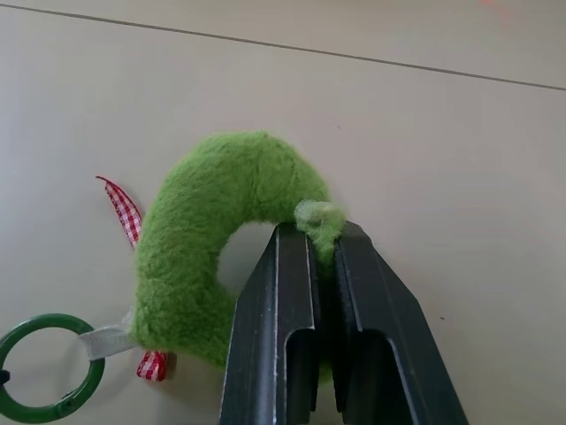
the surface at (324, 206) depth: 8.6 centimeters
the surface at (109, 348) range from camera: 8.5 centimeters
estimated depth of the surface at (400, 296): 6.5 centimeters
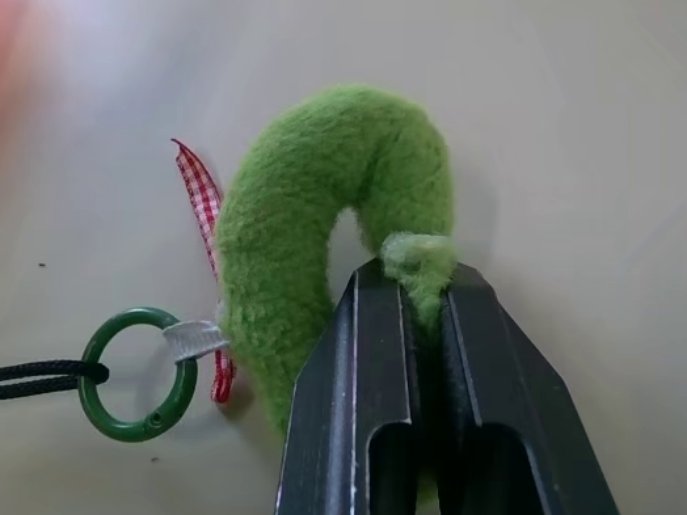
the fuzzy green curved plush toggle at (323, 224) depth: 9.2 centimeters
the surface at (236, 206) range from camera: 9.0 centimeters
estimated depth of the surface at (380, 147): 9.3 centimeters
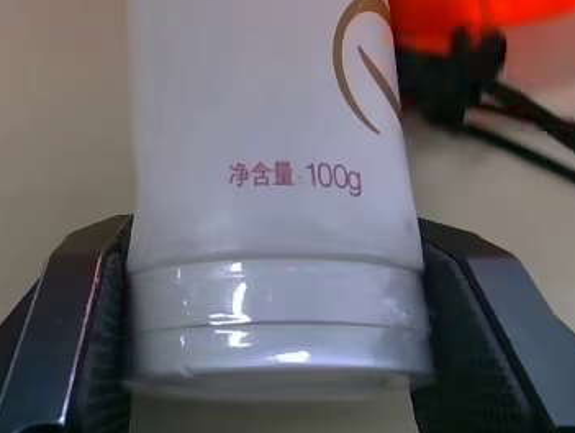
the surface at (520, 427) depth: 6.4 centimeters
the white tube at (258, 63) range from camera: 8.5 centimeters
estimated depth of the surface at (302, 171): 8.0 centimeters
